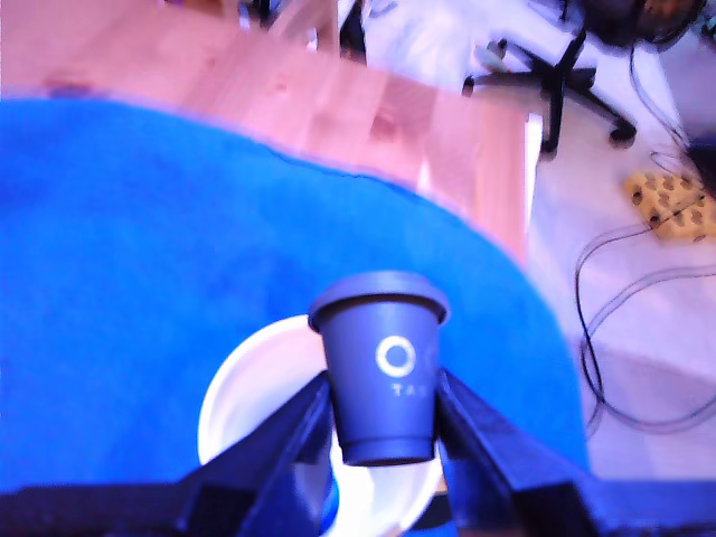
Tell me the distance from the camera to the navy capsule @ (380,365).
~108 millimetres.

Report the depth value at the open mug @ (241,387).
~174 millimetres.

Please report the distance between the lens and pixel (453,467).
~103 millimetres.

